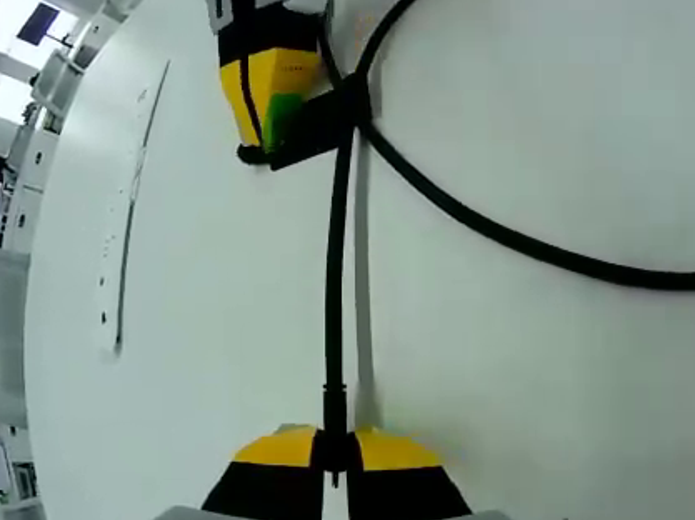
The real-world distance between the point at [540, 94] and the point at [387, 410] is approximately 126 millimetres.
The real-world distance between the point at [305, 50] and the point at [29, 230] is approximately 2115 millimetres.
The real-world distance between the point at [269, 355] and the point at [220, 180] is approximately 101 millimetres.
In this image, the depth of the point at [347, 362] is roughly 125 millimetres.
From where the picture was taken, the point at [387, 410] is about 113 millimetres away.
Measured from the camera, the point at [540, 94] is 104 millimetres away.
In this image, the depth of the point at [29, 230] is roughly 1339 millimetres.
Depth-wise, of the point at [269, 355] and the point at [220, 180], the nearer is the point at [269, 355].
